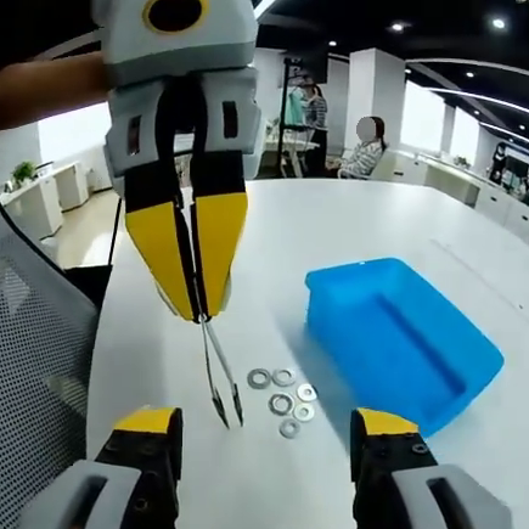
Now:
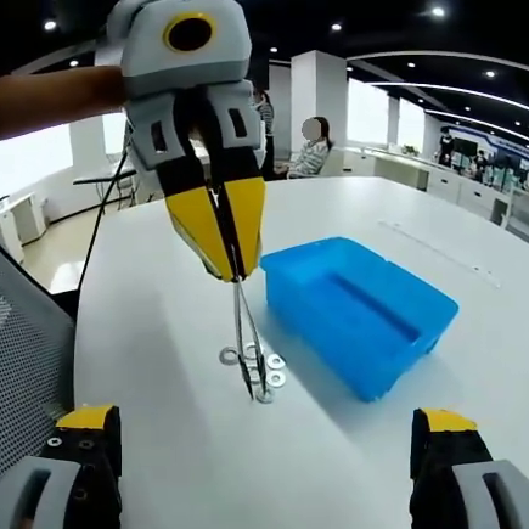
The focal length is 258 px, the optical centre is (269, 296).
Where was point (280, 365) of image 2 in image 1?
[311, 397]
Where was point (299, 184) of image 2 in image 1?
[351, 185]
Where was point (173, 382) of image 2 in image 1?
[195, 399]
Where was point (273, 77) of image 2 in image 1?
[332, 71]
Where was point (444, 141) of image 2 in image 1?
[497, 158]
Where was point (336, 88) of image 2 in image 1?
[393, 89]
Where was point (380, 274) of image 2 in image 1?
[430, 308]
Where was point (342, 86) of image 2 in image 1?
[399, 88]
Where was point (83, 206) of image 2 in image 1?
hidden
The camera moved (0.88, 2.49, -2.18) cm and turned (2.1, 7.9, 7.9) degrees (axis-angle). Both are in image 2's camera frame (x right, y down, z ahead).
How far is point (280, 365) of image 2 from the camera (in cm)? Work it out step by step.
In image 1: (311, 397)
Lens distortion: too large to triangulate
Estimated depth ≈ 21.1 cm
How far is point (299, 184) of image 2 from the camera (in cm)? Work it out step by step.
In image 1: (351, 185)
Lens distortion: too large to triangulate
Estimated depth ≈ 79.8 cm
